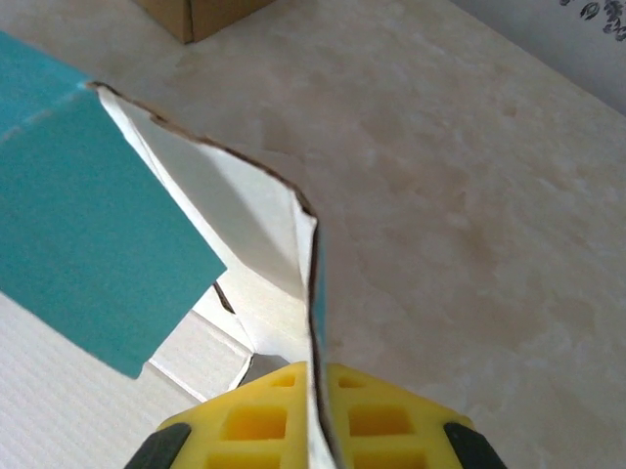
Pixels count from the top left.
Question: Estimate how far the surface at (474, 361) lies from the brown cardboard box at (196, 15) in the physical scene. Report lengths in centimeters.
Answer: Estimated: 30.9 centimeters.

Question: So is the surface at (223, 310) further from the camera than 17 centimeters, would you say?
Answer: yes

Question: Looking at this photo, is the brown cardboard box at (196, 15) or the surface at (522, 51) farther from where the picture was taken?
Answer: The surface at (522, 51) is farther.

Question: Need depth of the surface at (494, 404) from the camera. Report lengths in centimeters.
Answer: Estimated at 23.6 centimeters.

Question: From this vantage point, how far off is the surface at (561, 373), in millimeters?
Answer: 251 millimeters or so.

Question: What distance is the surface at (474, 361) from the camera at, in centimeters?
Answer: The camera is 24.4 centimeters from the surface at (474, 361).

